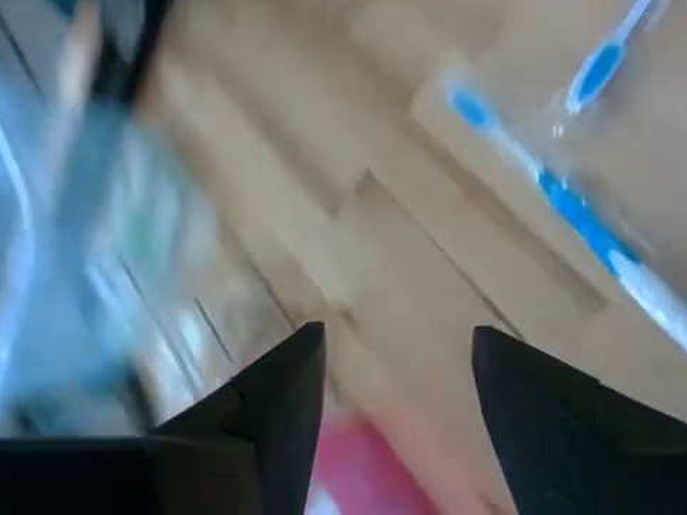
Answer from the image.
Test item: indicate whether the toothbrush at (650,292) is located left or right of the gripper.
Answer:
My answer: right.
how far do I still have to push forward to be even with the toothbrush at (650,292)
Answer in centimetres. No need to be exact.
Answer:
9 centimetres along the approach axis.
